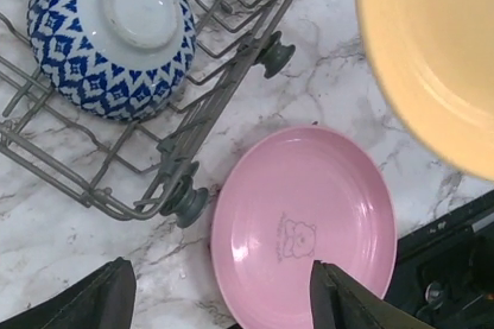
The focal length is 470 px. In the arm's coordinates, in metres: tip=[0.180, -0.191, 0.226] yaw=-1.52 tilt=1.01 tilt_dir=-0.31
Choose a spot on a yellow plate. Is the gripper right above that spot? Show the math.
Yellow plate: pixel (491, 19)
Going straight down, the gripper lands at: (86, 252)
Offset right in the image ≈ 0.103 m
Offset up in the image ≈ 0.096 m
Image right, in the arm's axes = (cos(yaw), sin(yaw)) = (cos(-1.52), sin(-1.52)) = (0.051, -0.999)
Image up, in the arm's axes = (-sin(yaw), cos(yaw)) = (0.999, 0.051)
Move = offset right × image right + offset up × image up = 0.103 × (0.051, -0.999) + 0.096 × (0.999, 0.051) = (0.101, -0.098) m
New position = tip + move = (0.180, -0.191) + (0.101, -0.098) = (0.281, -0.289) m
Distance to move = √(0.101² + (-0.098)²) = 0.141 m
Lined up (within 0.02 m)? 0.141 ≥ 0.02, so no
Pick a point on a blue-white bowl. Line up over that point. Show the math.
Blue-white bowl: pixel (111, 19)
Going straight down, the gripper lands at: (86, 252)
Offset right in the image ≈ -0.003 m
Offset up in the image ≈ 0.139 m
Image right, in the arm's axes = (cos(yaw), sin(yaw)) = (cos(-1.52), sin(-1.52)) = (0.051, -0.999)
Image up, in the arm's axes = (-sin(yaw), cos(yaw)) = (0.999, 0.051)
Move = offset right × image right + offset up × image up = -0.003 × (0.051, -0.999) + 0.139 × (0.999, 0.051) = (0.139, 0.010) m
New position = tip + move = (0.180, -0.191) + (0.139, 0.010) = (0.319, -0.181) m
Distance to move = √(0.139² + 0.010²) = 0.139 m
Lined up to begin with (within 0.02 m)? 0.139 ≥ 0.02, so no
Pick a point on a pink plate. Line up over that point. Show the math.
Pink plate: pixel (303, 200)
Going straight down, the gripper lands at: (86, 252)
Offset right in the image ≈ 0.189 m
Offset up in the image ≈ 0.044 m
Image right, in the arm's axes = (cos(yaw), sin(yaw)) = (cos(-1.52), sin(-1.52)) = (0.051, -0.999)
Image up, in the arm's axes = (-sin(yaw), cos(yaw)) = (0.999, 0.051)
Move = offset right × image right + offset up × image up = 0.189 × (0.051, -0.999) + 0.044 × (0.999, 0.051) = (0.054, -0.187) m
New position = tip + move = (0.180, -0.191) + (0.054, -0.187) = (0.234, -0.378) m
Distance to move = √(0.054² + (-0.187)²) = 0.195 m
Lined up to begin with (within 0.02 m)? 0.195 ≥ 0.02, so no
